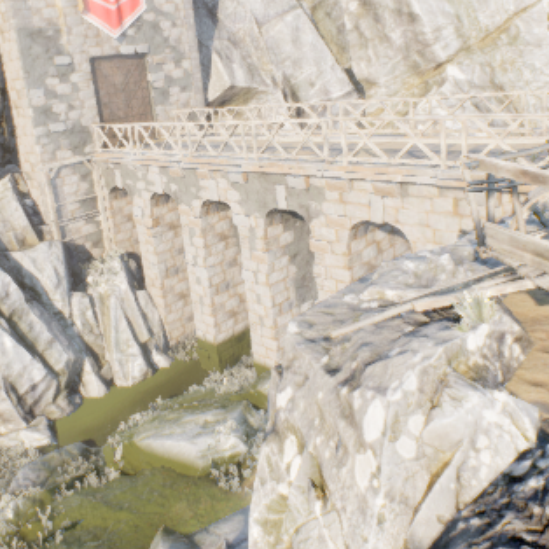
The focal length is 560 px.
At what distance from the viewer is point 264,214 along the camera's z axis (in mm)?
16990

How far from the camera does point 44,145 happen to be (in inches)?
822

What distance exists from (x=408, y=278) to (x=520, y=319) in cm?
114

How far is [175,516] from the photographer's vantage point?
13.9 metres

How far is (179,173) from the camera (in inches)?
742

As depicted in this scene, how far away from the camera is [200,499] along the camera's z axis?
46.8 ft

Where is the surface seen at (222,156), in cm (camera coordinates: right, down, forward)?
(-169, -383, 1754)

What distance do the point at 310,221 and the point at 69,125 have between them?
11843 mm

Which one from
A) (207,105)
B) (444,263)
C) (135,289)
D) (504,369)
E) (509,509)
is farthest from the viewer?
(207,105)

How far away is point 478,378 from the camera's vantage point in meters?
4.80

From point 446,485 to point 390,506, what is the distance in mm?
478

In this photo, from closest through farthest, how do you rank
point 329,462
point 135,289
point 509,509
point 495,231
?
1. point 509,509
2. point 329,462
3. point 495,231
4. point 135,289

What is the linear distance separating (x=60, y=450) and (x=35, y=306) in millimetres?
5129

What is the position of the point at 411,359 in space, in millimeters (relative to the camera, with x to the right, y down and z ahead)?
(978, 588, 4496)

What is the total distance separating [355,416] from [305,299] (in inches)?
592

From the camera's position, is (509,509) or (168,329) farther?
(168,329)

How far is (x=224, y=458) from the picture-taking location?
15.4 metres

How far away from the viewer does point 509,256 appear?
19.9 feet

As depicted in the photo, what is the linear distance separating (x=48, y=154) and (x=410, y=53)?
19.1 meters

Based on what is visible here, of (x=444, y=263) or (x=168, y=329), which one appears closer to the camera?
(x=444, y=263)

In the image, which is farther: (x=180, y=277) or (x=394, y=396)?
(x=180, y=277)

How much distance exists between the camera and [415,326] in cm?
560

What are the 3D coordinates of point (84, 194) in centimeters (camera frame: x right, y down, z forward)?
(-810, -340, 2269)
